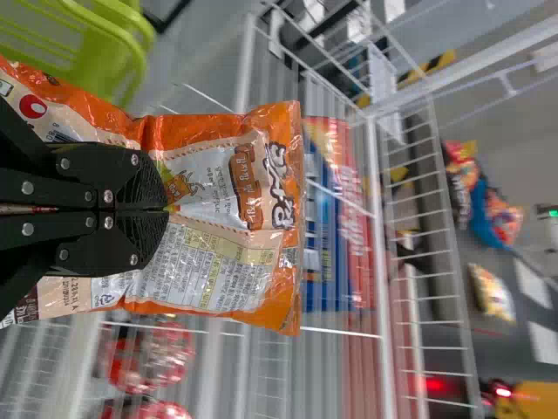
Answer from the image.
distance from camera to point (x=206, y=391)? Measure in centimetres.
24.1 centimetres
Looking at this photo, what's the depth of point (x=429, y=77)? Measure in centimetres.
48.4 centimetres
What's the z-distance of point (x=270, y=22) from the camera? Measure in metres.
2.111 metres
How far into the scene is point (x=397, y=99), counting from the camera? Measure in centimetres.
51.6 centimetres
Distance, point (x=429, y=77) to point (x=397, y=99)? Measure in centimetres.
5.3 centimetres
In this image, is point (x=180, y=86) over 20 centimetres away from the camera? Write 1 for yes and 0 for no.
1
